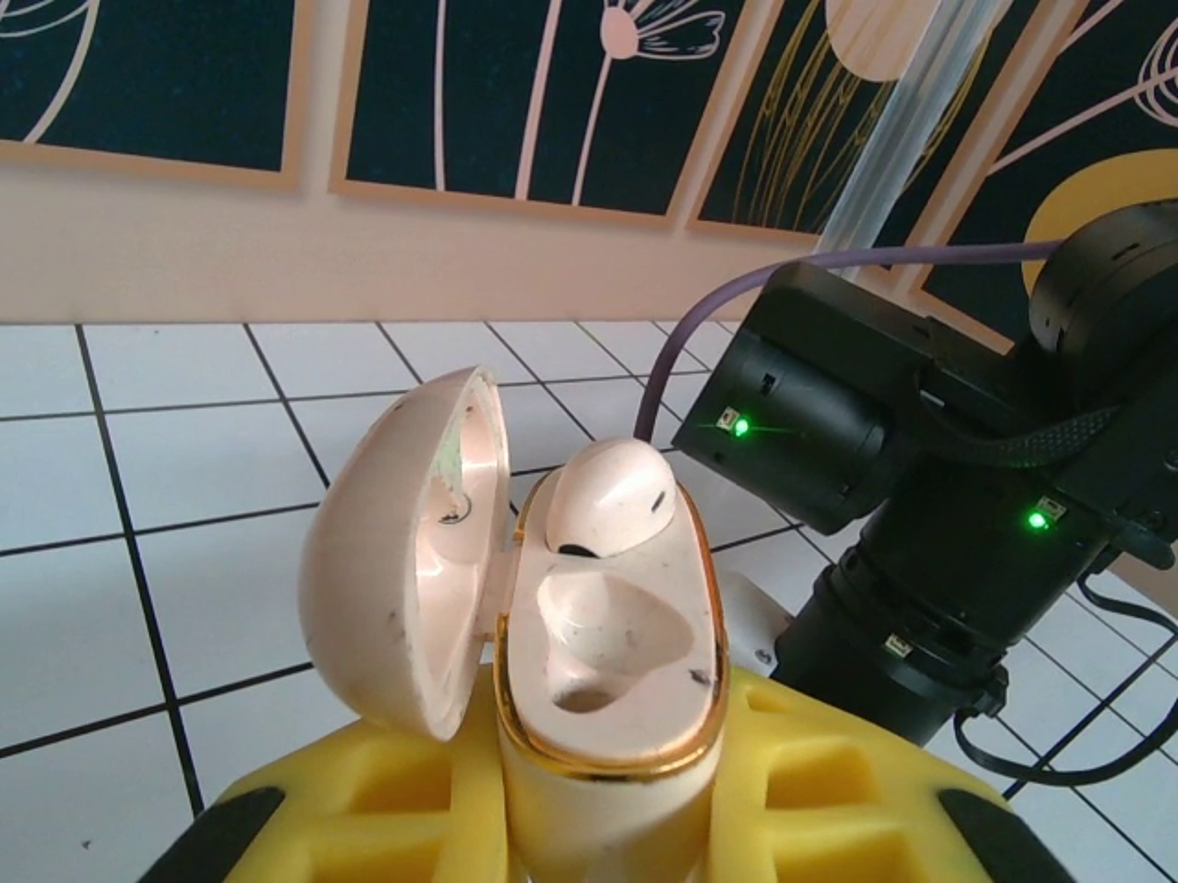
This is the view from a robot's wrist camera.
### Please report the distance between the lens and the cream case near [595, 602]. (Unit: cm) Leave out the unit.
7.6

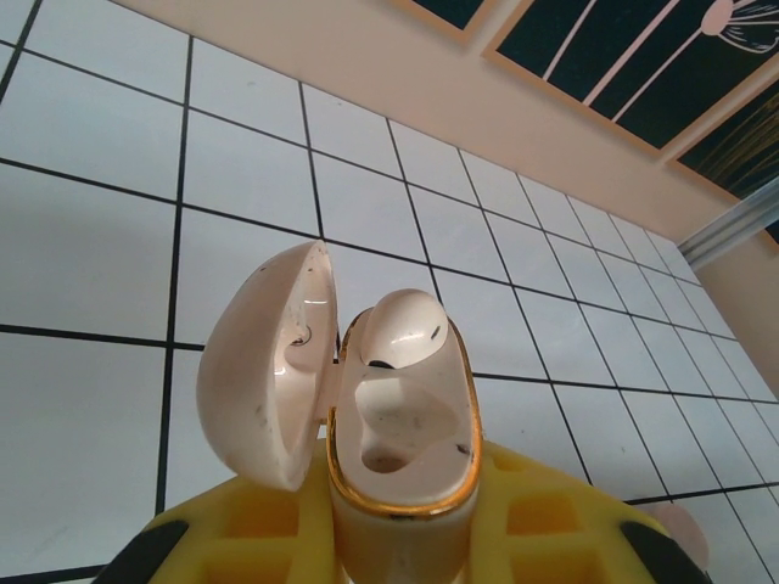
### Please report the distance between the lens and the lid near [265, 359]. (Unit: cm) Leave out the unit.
6.1

